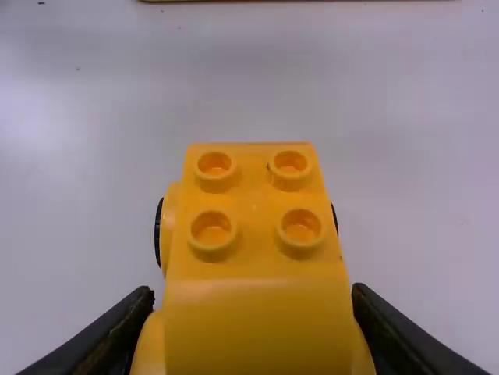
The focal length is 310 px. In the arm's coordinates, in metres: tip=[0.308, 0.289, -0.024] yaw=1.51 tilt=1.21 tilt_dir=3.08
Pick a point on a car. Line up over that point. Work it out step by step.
Car: pixel (257, 262)
Spot straight below the gripper: (252, 303)
Error right in the picture ≈ 0.000 m
Error up in the picture ≈ -0.008 m (measured parallel to the ground, though from here the point appears above the landing spot)
Picture right, in the arm's axes = (cos(yaw), sin(yaw)) = (cos(1.51), sin(1.51)) = (0.061, 0.998)
Picture up, in the arm's axes = (-sin(yaw), cos(yaw)) = (-0.998, 0.061)
Move = error right × picture right + error up × picture up = 0.000 × (0.061, 0.998) + (-0.008) × (-0.998, 0.061) = (0.008, 0.000) m
Target = tip + move = (0.308, 0.289) + (0.008, 0.000) = (0.316, 0.289) m
Length of the move = √(0.008² + 0.000²) = 0.008 m
Lined up before the move (within 0.02 m)? 0.008 < 0.02, so yes
